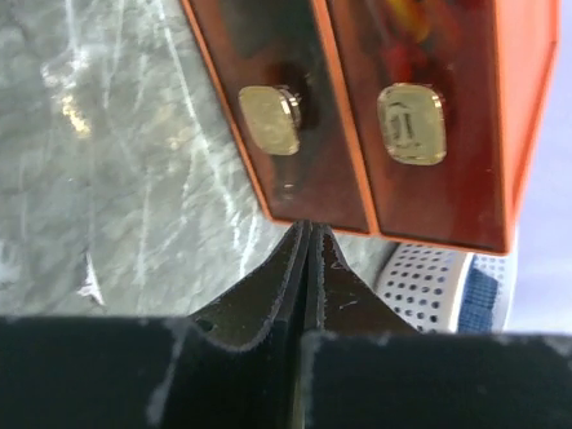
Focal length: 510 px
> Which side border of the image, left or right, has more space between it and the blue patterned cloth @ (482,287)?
Left.
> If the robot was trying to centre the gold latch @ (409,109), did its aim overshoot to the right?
No.
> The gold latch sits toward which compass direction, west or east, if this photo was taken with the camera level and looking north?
East.
